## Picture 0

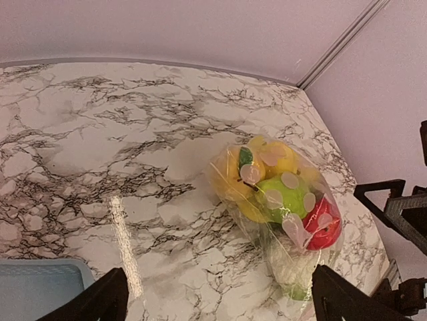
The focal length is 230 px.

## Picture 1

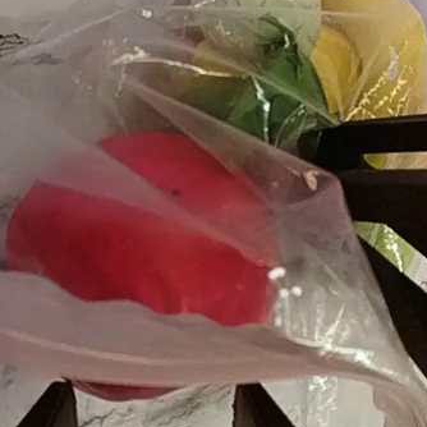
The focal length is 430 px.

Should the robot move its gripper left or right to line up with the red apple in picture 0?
right
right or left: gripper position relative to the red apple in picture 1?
right
